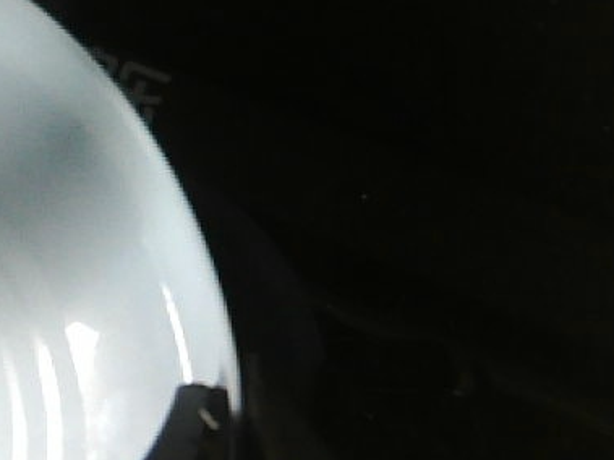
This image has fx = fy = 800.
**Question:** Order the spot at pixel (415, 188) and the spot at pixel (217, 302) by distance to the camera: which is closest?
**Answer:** spot at pixel (217, 302)

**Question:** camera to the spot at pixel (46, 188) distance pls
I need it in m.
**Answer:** 0.135

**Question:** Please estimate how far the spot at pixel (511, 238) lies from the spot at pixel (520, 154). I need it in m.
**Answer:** 0.019

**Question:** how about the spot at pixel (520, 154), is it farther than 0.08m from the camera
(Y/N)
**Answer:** Y

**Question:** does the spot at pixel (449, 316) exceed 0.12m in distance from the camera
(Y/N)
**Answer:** Y

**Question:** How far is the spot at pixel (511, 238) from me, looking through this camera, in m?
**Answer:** 0.183

